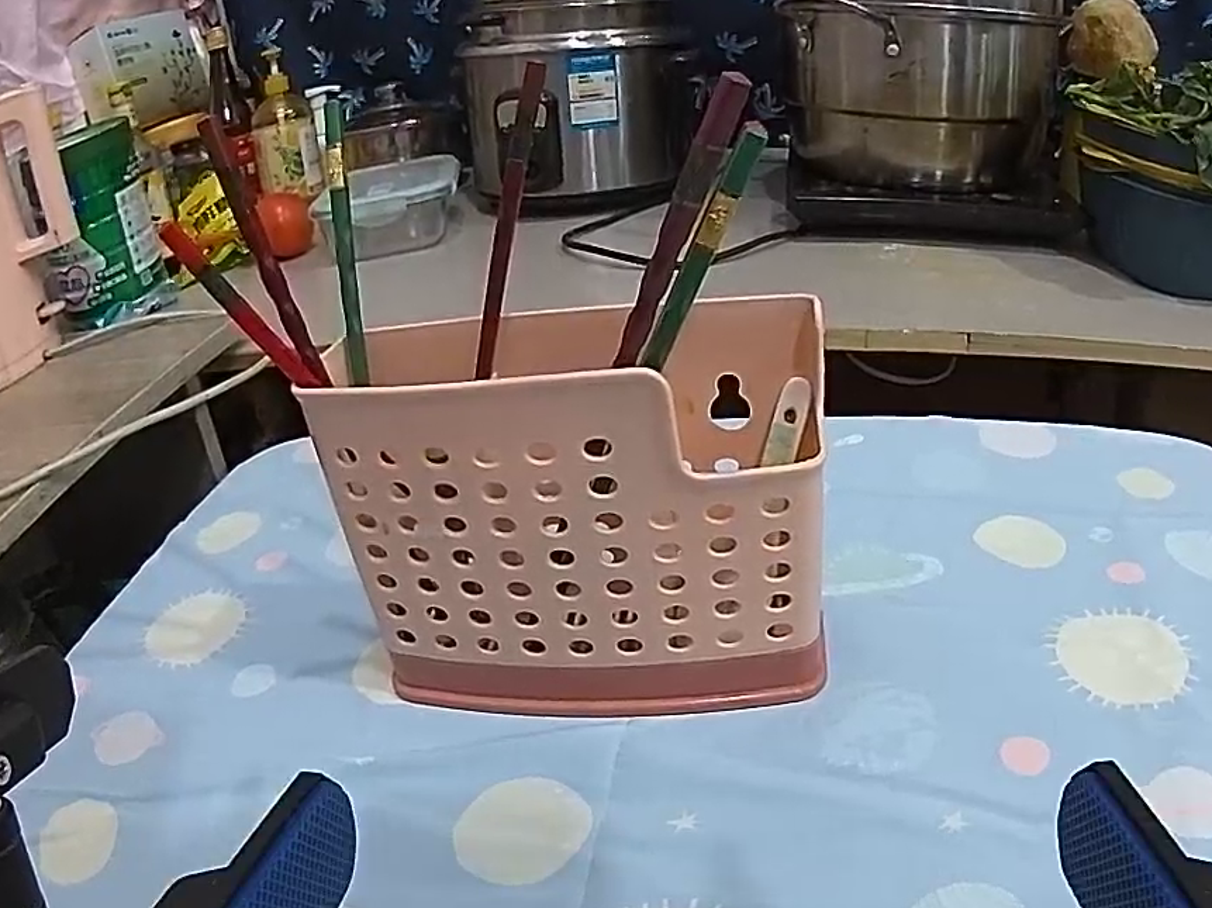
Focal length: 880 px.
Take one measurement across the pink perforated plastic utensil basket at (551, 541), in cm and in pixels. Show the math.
Real size ≈ 15.9 cm
Edges: (555, 311), (586, 714)
Size in the image = sqrt((586 - 555)^2 + (714 - 311)^2) = 404 px
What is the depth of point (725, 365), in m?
0.329
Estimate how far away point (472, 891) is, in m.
0.276
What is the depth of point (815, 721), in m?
0.332
